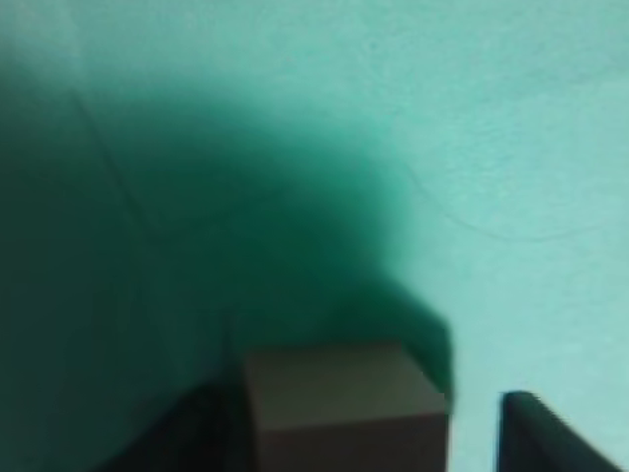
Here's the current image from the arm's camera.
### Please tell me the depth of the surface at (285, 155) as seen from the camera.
116 millimeters

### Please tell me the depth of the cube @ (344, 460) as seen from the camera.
100 millimeters

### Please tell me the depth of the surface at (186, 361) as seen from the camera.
121 millimeters

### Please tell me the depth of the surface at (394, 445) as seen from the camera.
100 millimeters

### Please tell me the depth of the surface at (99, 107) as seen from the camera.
109 millimeters

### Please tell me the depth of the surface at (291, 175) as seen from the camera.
117 millimeters

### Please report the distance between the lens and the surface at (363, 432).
99 millimeters

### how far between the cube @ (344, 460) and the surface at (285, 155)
52 millimeters

